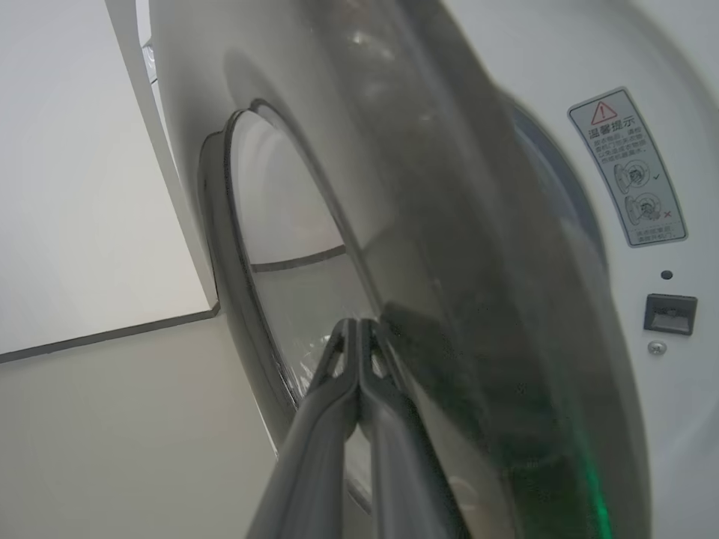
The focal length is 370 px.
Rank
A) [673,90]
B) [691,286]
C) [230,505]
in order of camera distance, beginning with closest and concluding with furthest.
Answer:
[673,90], [691,286], [230,505]

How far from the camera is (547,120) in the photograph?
191 mm

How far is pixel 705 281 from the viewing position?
0.17 meters

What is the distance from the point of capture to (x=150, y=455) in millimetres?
794

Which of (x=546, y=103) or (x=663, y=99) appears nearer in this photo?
(x=663, y=99)

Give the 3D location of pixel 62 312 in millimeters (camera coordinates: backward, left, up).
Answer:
(-1226, 1039, -152)

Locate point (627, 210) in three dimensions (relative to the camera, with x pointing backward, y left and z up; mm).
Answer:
(-183, -133, 29)

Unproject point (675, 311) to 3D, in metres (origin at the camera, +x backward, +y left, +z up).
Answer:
(-0.185, -0.159, -0.021)

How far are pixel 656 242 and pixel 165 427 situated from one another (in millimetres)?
1016

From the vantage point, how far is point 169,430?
86.7 cm

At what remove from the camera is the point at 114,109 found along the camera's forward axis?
1168 mm

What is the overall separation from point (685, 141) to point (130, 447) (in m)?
1.06

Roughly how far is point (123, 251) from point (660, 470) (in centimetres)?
144.5

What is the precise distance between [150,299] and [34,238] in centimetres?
40.9

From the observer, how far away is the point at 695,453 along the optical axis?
0.636ft

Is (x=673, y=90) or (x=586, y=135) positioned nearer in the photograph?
(x=673, y=90)

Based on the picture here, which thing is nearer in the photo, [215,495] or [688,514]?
[688,514]

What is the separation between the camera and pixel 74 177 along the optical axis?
1.14m

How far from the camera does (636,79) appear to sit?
0.525 ft

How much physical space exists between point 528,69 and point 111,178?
1.36 metres

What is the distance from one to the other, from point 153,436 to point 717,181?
1.05 m

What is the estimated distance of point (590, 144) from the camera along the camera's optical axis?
7.19 inches

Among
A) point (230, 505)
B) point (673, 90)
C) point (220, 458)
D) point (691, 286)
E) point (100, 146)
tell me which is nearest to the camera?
point (673, 90)
